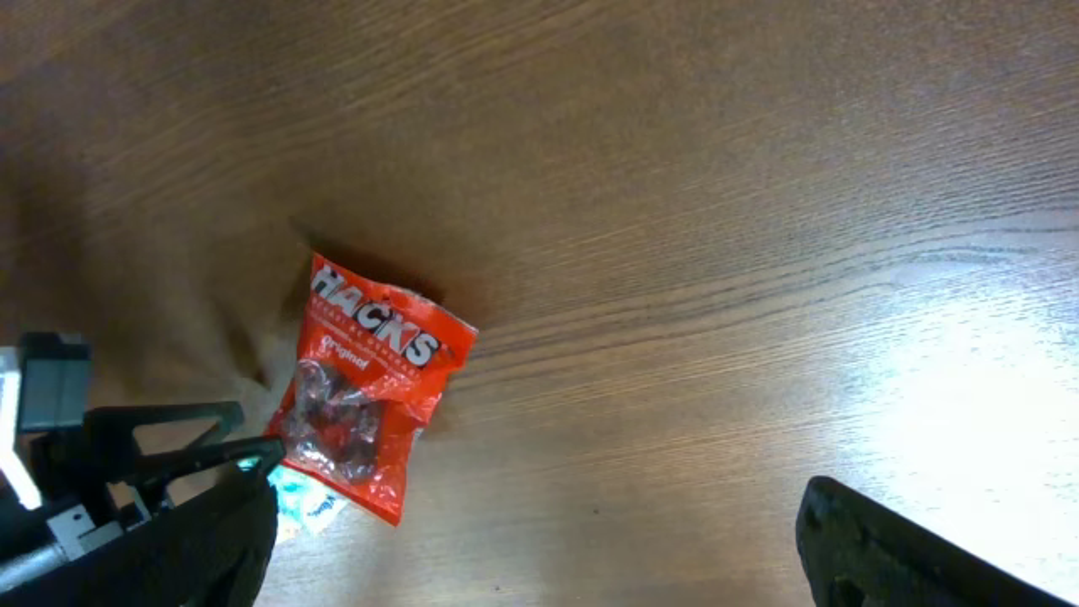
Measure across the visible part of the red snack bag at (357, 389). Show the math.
True span ≈ 8.7 cm
Opposite edges: (297, 364), (429, 419)
Apparent span = √((429 - 297)² + (419 - 364)²) = 143 px
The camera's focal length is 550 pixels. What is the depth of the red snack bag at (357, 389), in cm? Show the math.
Depth = focal length · true span / apparent span = 550 · 8.7 / 143 = 33.5 cm
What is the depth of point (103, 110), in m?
0.333
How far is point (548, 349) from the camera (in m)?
0.331
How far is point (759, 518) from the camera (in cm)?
34.4
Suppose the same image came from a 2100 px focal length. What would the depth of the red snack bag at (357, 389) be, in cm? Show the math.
Depth = focal length · true span / apparent span = 2100 · 8.7 / 143 = 127.8 cm
